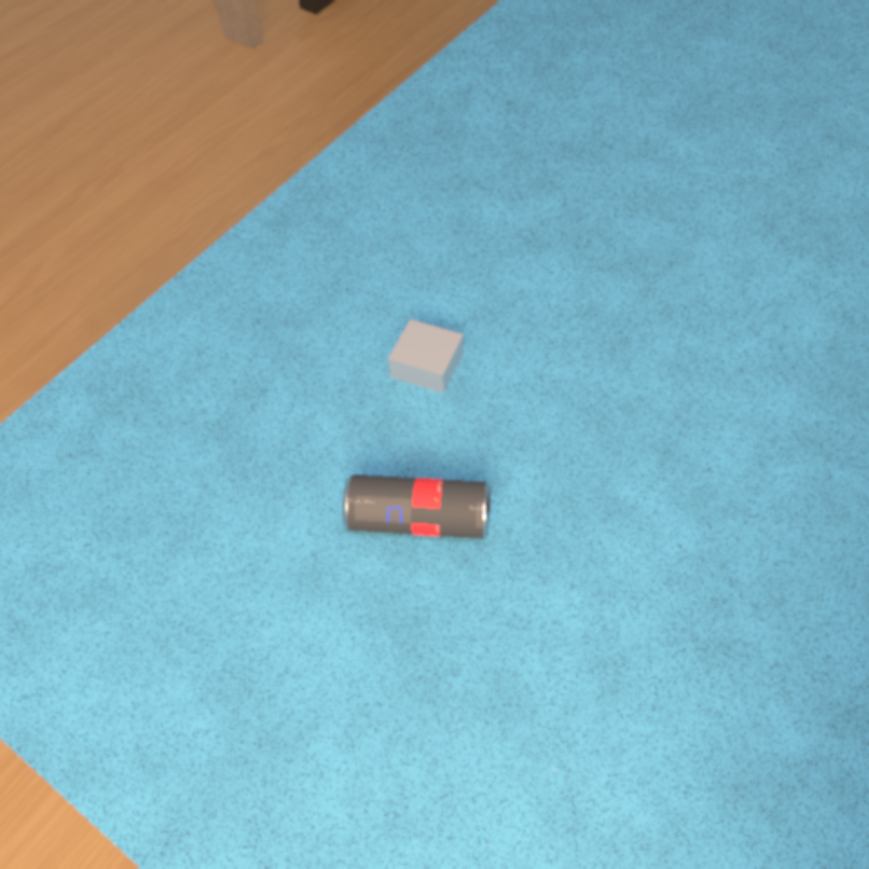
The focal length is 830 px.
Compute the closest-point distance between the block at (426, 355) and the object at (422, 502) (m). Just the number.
0.124
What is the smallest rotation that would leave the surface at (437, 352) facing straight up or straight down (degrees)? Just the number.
0
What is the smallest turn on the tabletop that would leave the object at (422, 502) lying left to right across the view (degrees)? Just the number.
5
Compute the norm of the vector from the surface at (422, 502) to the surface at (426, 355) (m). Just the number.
0.187
